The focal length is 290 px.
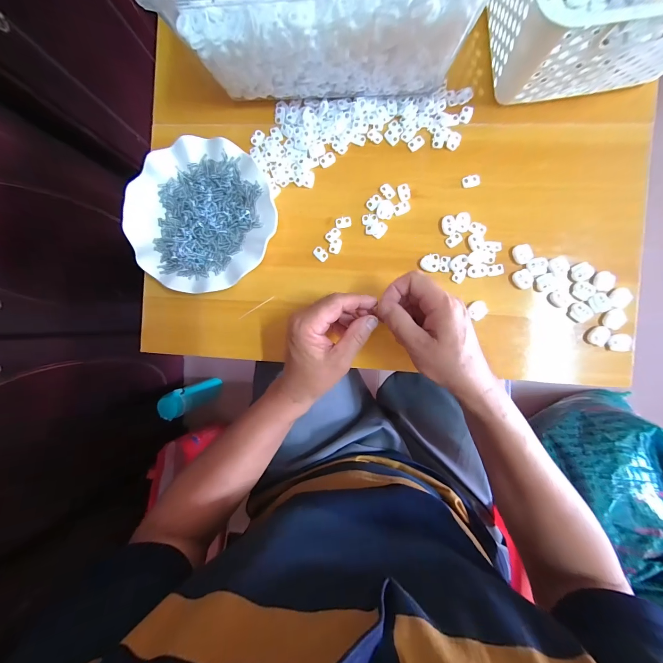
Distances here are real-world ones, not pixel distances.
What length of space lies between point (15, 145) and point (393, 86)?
552 mm

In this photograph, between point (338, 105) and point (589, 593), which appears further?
point (338, 105)

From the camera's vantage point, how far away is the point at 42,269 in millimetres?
467

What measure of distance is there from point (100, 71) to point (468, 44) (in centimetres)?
59.5

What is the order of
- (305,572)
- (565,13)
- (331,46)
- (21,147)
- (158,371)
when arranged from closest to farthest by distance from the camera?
(305,572) < (331,46) < (565,13) < (21,147) < (158,371)

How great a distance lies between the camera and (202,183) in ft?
1.20

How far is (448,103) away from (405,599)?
19.59 inches

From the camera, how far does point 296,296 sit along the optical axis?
0.38 m

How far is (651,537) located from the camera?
533mm

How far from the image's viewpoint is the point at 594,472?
1.809 feet

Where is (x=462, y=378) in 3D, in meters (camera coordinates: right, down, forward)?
(0.117, 0.042, 0.263)

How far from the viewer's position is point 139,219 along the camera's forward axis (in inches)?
14.49

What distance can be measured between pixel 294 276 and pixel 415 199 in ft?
0.58

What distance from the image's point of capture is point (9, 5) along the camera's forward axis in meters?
0.38

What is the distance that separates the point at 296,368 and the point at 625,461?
2.243ft

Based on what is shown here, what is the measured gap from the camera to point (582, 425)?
0.62 metres

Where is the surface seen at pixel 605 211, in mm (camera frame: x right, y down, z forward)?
(337, -148, 361)

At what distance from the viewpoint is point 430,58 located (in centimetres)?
29.6

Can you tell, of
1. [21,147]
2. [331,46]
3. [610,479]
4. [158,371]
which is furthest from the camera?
[158,371]

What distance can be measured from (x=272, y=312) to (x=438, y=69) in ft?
1.05

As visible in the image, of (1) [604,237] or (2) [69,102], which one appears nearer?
(1) [604,237]

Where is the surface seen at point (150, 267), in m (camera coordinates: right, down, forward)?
(-0.226, -0.079, 0.365)

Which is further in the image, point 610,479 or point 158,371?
point 158,371
